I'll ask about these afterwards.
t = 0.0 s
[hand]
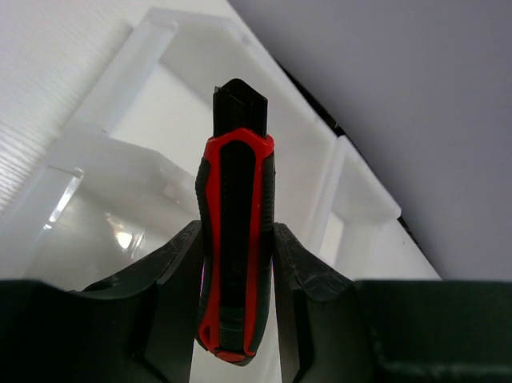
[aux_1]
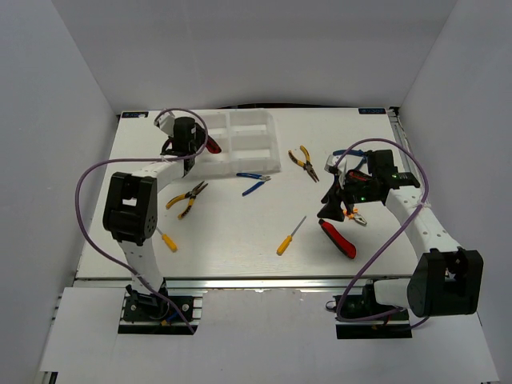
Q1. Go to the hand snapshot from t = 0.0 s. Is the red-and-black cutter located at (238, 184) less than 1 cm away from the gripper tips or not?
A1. no

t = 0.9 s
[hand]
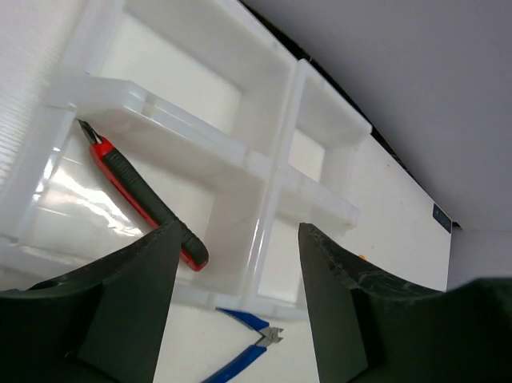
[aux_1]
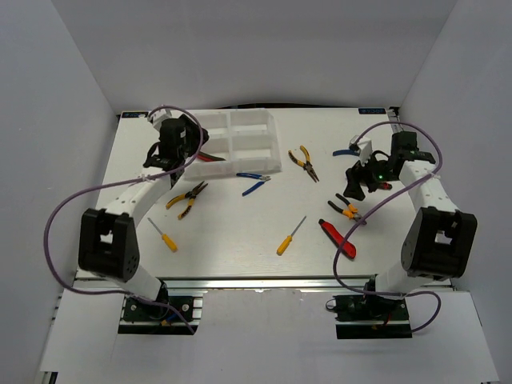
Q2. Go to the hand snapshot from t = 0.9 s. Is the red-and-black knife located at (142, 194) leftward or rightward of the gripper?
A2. left

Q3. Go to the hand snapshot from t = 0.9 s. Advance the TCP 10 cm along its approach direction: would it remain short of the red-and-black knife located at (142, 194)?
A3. no

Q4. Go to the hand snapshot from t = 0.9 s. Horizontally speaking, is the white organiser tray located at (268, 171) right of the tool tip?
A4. yes

